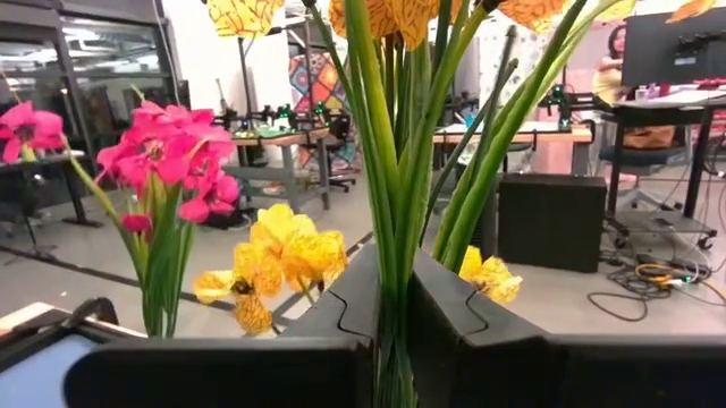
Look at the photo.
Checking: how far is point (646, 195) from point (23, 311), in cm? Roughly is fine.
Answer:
387cm
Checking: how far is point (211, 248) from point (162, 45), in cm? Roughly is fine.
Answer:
291cm
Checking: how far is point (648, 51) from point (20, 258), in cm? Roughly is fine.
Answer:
540cm
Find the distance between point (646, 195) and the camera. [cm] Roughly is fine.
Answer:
309cm
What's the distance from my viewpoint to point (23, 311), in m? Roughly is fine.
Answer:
0.70m
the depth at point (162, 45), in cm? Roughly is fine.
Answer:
459cm
